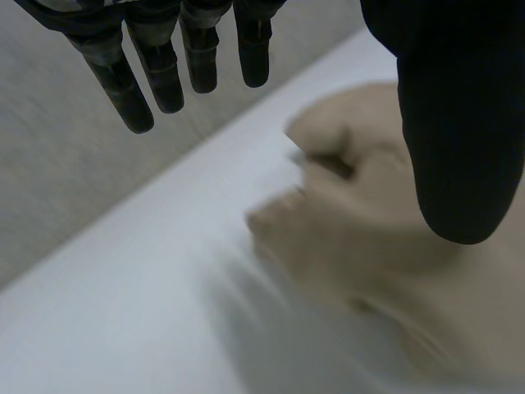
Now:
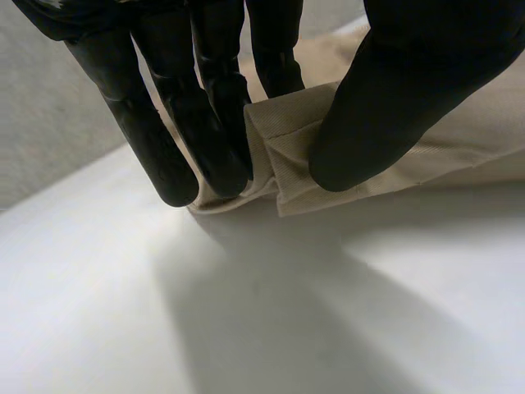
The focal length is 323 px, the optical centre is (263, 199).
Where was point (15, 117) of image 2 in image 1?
[46, 174]
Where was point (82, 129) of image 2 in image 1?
[106, 176]
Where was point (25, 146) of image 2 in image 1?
[57, 198]
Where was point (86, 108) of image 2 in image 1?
[108, 156]
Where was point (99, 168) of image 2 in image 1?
[127, 213]
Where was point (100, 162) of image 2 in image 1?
[126, 205]
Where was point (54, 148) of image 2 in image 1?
[83, 196]
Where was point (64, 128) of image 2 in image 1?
[90, 177]
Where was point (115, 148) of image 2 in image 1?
[137, 189]
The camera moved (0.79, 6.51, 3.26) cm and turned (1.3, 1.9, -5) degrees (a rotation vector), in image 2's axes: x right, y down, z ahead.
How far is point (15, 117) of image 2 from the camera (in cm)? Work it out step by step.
Match in image 1: (46, 174)
Lens distortion: small
With the camera's turn undone = (46, 174) rotated by (-1.3, -1.9, 5) degrees = (33, 161)
Shift in y = 161 - 117 = 44 px
Pixels from centre = 161 - 199 = -38 px
Depth = (focal length * move down - pixels from centre * move ahead) / shift = (323 * 6.51 - (-38) * 3.26) / 44 = (2102.73 - (-123.88)) / 44 = 2226.61 / 44 = 50.6 cm
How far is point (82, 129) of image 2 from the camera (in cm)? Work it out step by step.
Match in image 1: (106, 176)
Lens distortion: small
With the camera's turn undone = (106, 176) rotated by (-1.3, -1.9, 5) degrees = (95, 169)
Shift in y = 169 - 129 = 40 px
Pixels from centre = 169 - 199 = -30 px
Depth = (focal length * move down - pixels from centre * move ahead) / shift = (323 * 6.51 - (-30) * 3.26) / 40 = (2102.73 - (-97.8)) / 40 = 2200.53 / 40 = 55.0 cm
